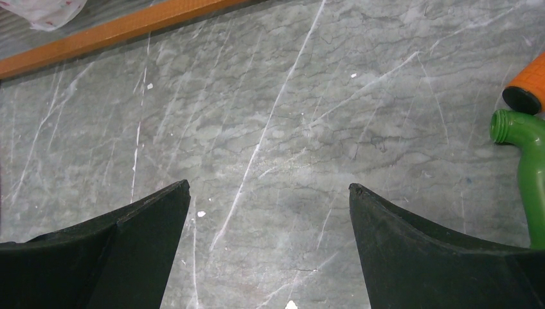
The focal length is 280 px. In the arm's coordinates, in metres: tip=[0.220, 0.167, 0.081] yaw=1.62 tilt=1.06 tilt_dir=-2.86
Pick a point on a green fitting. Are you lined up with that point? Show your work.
Green fitting: at (517, 129)
Going straight down, the gripper lands at: (306, 189)
Offset right in the picture ≈ 0.131 m
Offset up in the picture ≈ 0.034 m
Picture right, in the arm's axes = (cos(yaw), sin(yaw)) = (cos(1.62), sin(1.62)) = (-0.049, 0.999)
Picture up, in the arm's axes = (-sin(yaw), cos(yaw)) = (-0.999, -0.049)
Move = offset right × picture right + offset up × picture up = 0.131 × (-0.049, 0.999) + 0.034 × (-0.999, -0.049) = (-0.040, 0.129) m
New position = tip + move = (0.220, 0.167) + (-0.040, 0.129) = (0.180, 0.296) m
Distance to move = √((-0.040)² + 0.129²) = 0.135 m
Lined up (within 0.02 m)? 0.135 ≥ 0.02, so no
